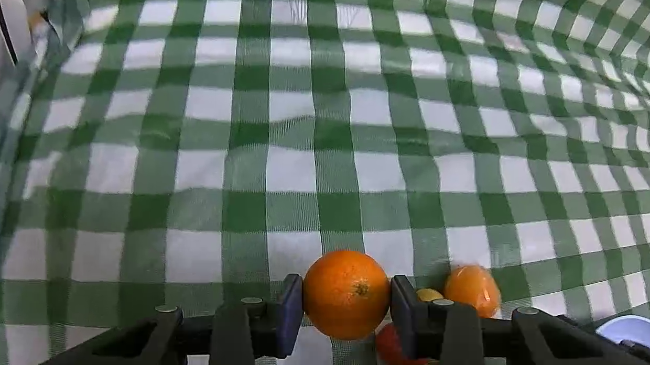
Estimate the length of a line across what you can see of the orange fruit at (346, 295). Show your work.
Actual size ≈ 3.6 cm
Endpoints: (346, 250), (346, 340)
Apparent size = 340 - 250 = 90 px
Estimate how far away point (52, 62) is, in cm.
24.4
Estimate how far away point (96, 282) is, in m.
0.185
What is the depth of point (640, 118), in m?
0.393
